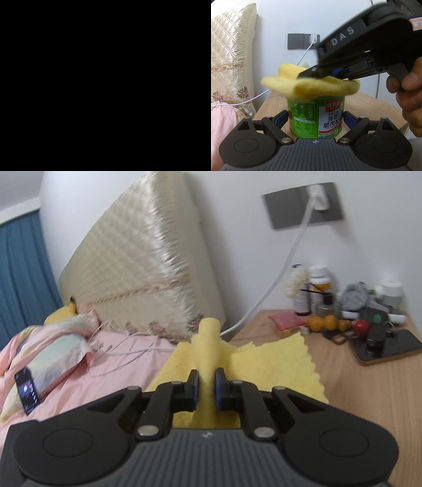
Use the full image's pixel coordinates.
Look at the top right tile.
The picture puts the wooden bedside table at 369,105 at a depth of 9.3 in.
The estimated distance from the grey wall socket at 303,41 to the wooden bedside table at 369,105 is 15.4 in.
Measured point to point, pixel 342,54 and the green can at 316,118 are 2.9 in apart.
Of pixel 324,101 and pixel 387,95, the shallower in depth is pixel 324,101.
